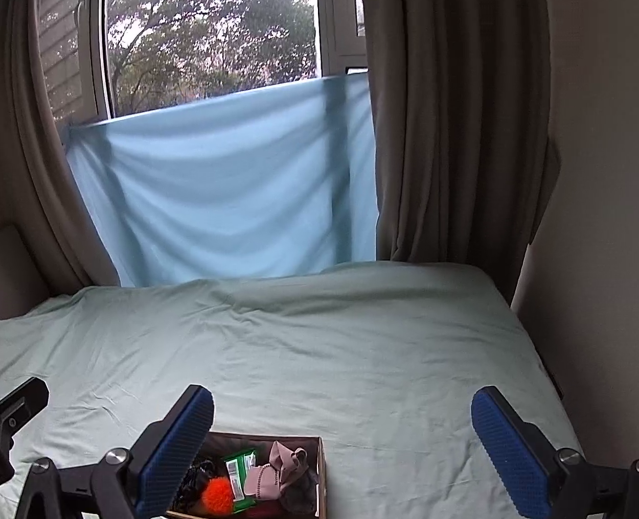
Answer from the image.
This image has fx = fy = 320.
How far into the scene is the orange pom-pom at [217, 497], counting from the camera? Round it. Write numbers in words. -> thirty-nine centimetres
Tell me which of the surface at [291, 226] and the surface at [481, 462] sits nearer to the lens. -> the surface at [481, 462]
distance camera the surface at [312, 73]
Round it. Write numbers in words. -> ninety-four centimetres
